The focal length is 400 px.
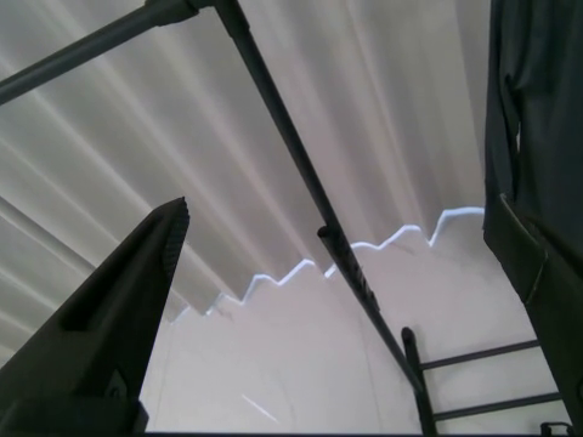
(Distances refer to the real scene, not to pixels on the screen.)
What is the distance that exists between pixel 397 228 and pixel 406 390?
1.908ft

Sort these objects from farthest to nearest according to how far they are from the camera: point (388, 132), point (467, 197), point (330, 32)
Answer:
point (467, 197) → point (388, 132) → point (330, 32)

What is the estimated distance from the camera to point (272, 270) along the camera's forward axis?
5.089 feet

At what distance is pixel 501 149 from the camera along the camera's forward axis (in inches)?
24.03

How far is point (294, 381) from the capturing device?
1.275 meters

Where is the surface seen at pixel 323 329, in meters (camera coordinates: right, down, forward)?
(0.114, 0.384, 1.356)

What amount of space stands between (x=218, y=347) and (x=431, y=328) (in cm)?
78.0

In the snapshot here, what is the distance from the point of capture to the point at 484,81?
3.489 ft

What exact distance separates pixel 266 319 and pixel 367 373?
441 millimetres

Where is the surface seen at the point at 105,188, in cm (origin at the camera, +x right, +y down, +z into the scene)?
(-56.2, -9.0, 121.0)

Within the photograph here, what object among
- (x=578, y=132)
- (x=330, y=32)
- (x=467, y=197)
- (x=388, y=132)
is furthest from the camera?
(x=467, y=197)

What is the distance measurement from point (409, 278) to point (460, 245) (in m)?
0.213

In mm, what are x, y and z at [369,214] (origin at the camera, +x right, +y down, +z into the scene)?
(284, -15, 1410)

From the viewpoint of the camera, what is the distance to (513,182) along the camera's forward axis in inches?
25.27

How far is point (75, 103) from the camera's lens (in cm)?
103.0

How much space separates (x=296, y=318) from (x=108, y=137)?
85.2cm

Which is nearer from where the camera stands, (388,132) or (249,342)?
(388,132)

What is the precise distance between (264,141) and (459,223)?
0.768 meters

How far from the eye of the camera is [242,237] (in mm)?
1421

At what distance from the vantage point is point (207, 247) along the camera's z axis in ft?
4.669

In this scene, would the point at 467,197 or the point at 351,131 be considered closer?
the point at 351,131

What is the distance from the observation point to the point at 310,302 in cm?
144.7

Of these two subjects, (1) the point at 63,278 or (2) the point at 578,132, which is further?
(1) the point at 63,278
